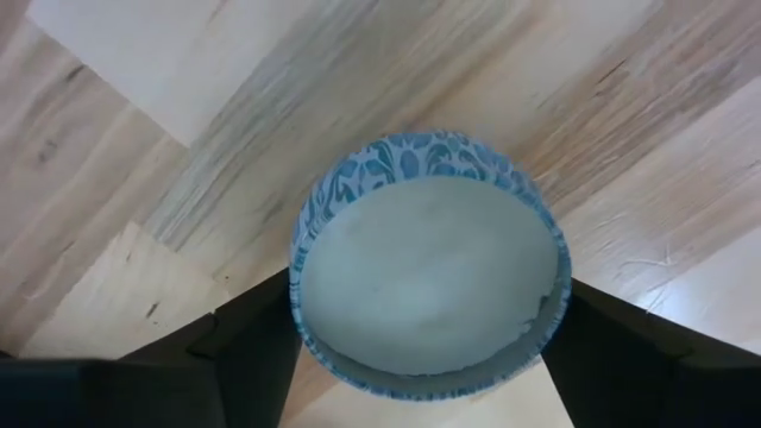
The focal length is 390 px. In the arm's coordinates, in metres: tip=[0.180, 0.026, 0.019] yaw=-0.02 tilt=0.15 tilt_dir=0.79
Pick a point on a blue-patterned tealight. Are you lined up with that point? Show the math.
Blue-patterned tealight: at (432, 260)
Spot straight below the gripper: (418, 285)
Error right in the picture: about -0.001 m
Error up in the picture: about 0.016 m
Picture right, in the arm's axes = (cos(yaw), sin(yaw)) = (cos(-0.02), sin(-0.02)) = (1.000, -0.020)
Picture up, in the arm's axes = (-sin(yaw), cos(yaw)) = (0.020, 1.000)
Move = error right * picture right + error up * picture up = -0.001 * (1.000, -0.020) + 0.016 * (0.020, 1.000) = (-0.001, 0.016) m
Target = tip + move = (0.180, 0.026) + (-0.001, 0.016) = (0.179, 0.042) m
Distance to move = sqrt((-0.001)^2 + 0.016^2) = 0.016 m
Lined up (within 0.02 m)? 0.016 < 0.02, so yes
